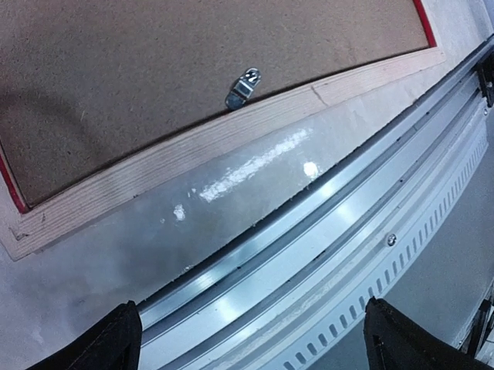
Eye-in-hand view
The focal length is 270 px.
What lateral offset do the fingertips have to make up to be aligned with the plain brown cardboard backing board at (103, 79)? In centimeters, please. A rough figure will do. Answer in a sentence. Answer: The side offset from the fingertips to the plain brown cardboard backing board at (103, 79) works out to 6 centimeters left.
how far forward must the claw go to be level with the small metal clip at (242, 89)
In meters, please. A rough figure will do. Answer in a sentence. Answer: Projected onto the approach axis, the distance from the fingertips to the small metal clip at (242, 89) comes to 0.07 meters.
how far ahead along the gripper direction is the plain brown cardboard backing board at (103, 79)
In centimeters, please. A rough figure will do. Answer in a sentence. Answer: Looking down the gripper's axis, the fingertips are behind the plain brown cardboard backing board at (103, 79) by 5 centimeters.
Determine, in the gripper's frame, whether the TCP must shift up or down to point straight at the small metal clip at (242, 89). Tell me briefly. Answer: It's up.
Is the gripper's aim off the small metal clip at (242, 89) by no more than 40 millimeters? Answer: nope
